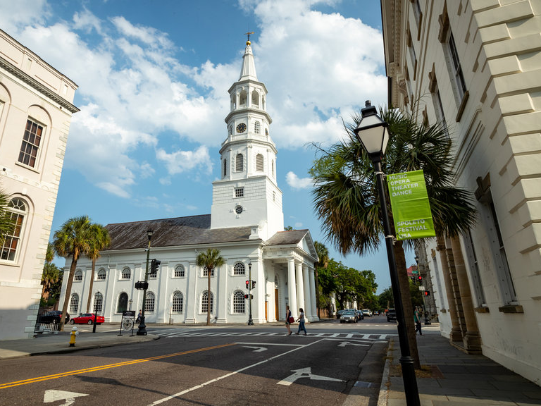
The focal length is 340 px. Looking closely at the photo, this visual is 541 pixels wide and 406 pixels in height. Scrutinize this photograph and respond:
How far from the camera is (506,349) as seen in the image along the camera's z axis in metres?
8.10

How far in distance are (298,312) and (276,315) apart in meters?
3.97

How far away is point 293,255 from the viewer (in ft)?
135

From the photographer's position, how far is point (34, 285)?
1646 cm

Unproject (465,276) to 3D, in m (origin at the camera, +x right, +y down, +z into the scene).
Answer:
(6.46, 2.46, 11.84)

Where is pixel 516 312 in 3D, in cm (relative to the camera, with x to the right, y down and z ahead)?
(476, 213, 695)

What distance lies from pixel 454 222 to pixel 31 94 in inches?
797

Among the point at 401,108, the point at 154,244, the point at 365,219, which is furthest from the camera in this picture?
the point at 154,244

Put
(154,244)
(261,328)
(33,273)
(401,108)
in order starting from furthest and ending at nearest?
1. (154,244)
2. (261,328)
3. (401,108)
4. (33,273)

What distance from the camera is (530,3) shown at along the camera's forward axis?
6.31 meters

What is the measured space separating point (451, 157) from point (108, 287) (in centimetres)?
4513

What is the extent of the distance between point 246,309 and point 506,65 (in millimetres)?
36772

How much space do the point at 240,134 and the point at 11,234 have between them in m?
33.6

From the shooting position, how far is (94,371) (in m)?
8.13

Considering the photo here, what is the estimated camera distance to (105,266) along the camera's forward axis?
149ft

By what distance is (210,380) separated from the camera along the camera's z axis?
7.55 metres

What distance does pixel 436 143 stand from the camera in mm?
9131

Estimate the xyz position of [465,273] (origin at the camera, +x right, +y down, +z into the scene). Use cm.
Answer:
(646, 233, 1180)

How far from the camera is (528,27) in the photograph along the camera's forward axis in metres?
6.26

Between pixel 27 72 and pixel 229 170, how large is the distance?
29815 millimetres

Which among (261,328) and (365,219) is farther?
(261,328)

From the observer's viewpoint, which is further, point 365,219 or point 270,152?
point 270,152

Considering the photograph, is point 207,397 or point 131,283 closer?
point 207,397
